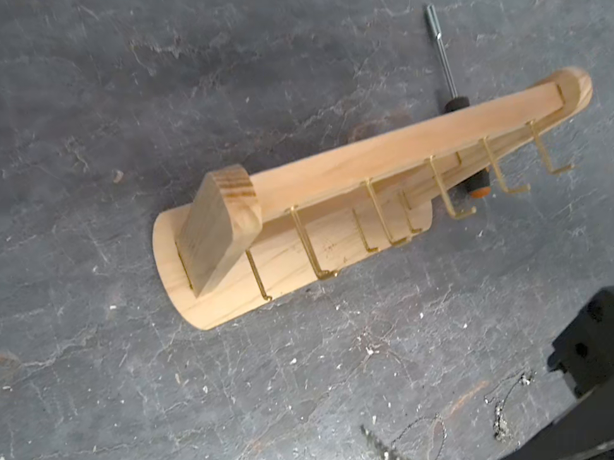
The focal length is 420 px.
### What's the distance from my viewpoint to the spot at (404, 295)? Roughly is fine.
39 centimeters

### Let me know the depth of the spot at (29, 227). Roughly is fine.
30 centimeters

### Does the spot at (433, 455) or the spot at (530, 333) sit farther from the camera?
The spot at (530, 333)

### Quick check: how far is the spot at (404, 295) from the spot at (530, 333)? Roughly is fine.
16 centimeters

### Is distance camera to the spot at (85, 283) smaller than 70 centimeters? (Y/N)
Y

### Work out how far the spot at (31, 211) is from the camera's viewpoint. Roughly is fine.
30 centimeters

### Checking: how far is the spot at (467, 332) from my camera right now? Roughly is fine.
41 centimeters

### Please estimate how far the spot at (31, 211) lies from the spot at (29, 227). Roughly is fine.
1 centimeter

